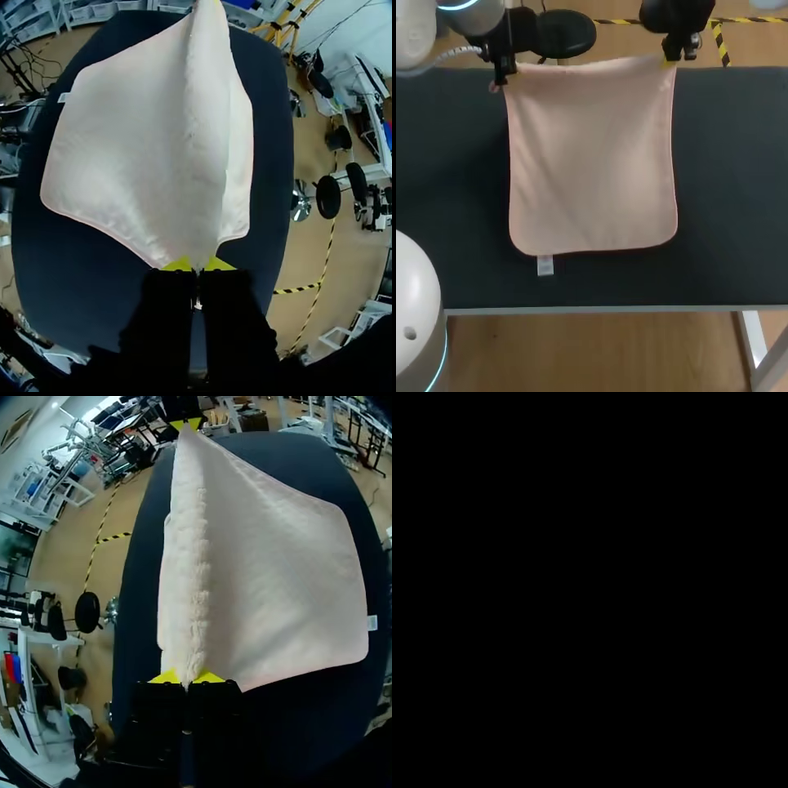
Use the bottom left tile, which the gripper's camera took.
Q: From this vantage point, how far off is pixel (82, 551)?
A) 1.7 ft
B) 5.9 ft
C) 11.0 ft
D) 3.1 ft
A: B) 5.9 ft
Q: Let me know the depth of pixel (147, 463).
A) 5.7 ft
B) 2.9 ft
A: A) 5.7 ft
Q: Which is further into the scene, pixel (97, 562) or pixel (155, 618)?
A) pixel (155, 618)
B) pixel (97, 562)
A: B) pixel (97, 562)
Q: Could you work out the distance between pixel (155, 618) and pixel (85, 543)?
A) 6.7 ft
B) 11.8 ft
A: A) 6.7 ft
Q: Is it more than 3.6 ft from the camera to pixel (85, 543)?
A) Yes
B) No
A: A) Yes
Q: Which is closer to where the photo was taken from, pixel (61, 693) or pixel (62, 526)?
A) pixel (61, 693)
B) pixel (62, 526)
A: A) pixel (61, 693)
